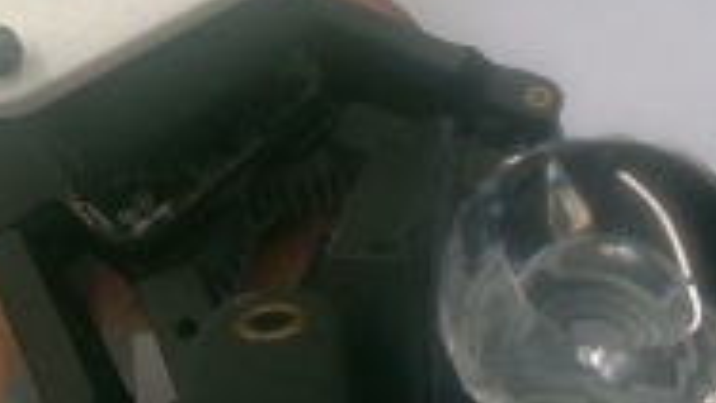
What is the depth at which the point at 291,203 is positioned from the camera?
0.16 m

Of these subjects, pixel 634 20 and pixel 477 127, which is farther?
pixel 634 20

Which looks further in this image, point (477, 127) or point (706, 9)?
point (706, 9)

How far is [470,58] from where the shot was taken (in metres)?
0.15

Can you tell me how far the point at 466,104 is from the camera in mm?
156

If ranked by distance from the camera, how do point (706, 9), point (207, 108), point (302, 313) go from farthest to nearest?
1. point (706, 9)
2. point (207, 108)
3. point (302, 313)

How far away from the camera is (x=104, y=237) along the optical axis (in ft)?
0.46

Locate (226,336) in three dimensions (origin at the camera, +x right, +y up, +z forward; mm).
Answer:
(-10, -11, 74)

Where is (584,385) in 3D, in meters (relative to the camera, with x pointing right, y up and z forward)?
(0.022, -0.018, 0.077)

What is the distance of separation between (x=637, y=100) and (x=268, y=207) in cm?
22.3

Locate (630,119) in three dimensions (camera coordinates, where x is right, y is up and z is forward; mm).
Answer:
(111, 33, 325)

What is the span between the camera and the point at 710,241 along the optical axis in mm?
80

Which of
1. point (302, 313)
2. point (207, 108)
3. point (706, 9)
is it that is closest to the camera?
point (302, 313)

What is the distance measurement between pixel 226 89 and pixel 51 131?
0.089 feet

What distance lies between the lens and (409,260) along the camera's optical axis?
0.08m

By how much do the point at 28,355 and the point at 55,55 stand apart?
6.1 centimetres

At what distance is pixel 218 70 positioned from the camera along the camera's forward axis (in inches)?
5.58

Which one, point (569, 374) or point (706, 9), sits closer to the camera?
point (569, 374)

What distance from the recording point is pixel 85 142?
0.456 feet

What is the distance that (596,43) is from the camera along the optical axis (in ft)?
1.20

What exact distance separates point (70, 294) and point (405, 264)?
8.8cm

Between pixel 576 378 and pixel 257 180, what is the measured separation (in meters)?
0.09
